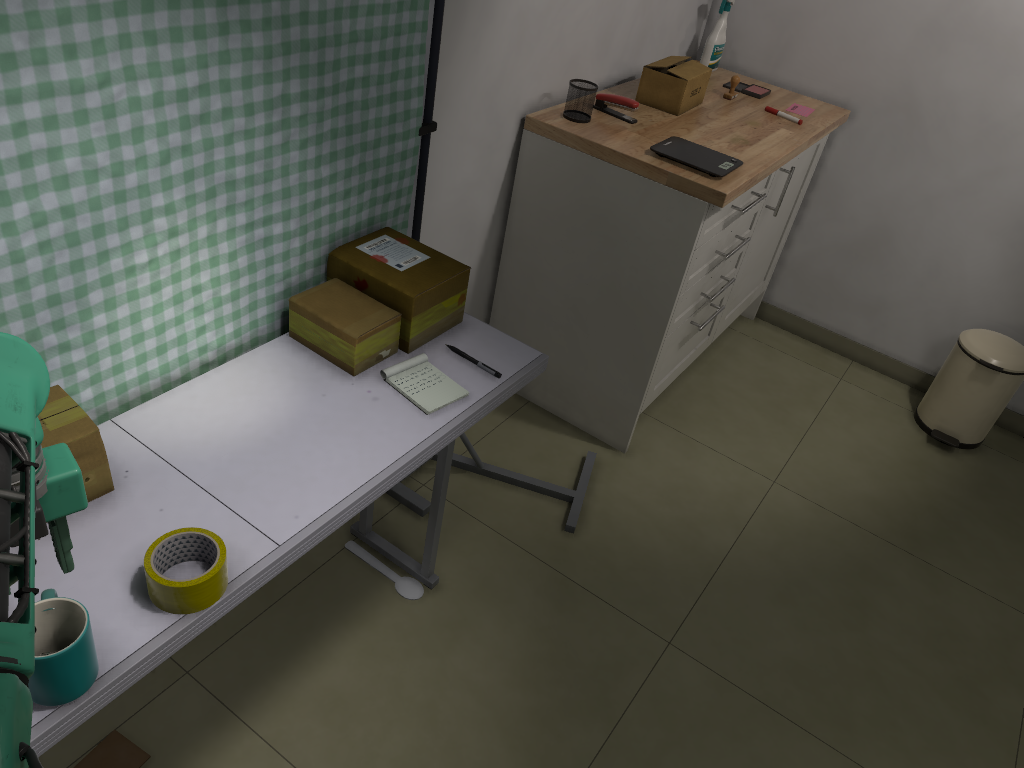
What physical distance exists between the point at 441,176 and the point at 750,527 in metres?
1.352

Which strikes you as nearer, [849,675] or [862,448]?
[849,675]

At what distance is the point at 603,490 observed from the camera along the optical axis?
241.9 centimetres

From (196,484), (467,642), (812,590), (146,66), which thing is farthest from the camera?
(812,590)

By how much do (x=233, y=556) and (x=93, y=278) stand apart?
0.450m

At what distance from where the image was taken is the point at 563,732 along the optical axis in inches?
69.81

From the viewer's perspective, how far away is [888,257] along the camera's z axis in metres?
3.045

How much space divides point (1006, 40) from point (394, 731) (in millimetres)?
2729

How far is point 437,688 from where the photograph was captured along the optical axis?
1808mm

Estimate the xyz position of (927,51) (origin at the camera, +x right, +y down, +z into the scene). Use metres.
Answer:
(1.395, -1.116, 2.698)

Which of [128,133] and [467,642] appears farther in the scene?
[467,642]

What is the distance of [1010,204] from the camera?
2.748 m

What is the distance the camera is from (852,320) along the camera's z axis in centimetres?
322.4

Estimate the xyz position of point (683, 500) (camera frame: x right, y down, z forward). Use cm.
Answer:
(52.1, 35.4, 244.2)

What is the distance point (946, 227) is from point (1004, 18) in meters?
0.688

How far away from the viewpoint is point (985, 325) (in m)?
2.953

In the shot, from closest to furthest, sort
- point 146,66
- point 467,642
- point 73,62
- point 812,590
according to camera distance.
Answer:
point 73,62
point 146,66
point 467,642
point 812,590

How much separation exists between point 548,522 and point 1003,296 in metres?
1.901

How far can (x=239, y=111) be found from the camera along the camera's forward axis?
123.6 centimetres

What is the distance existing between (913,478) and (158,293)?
244.8 centimetres

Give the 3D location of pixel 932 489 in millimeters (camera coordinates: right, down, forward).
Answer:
(1407, 353, 2688)

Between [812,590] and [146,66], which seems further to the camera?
[812,590]

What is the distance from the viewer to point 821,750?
72.53 inches
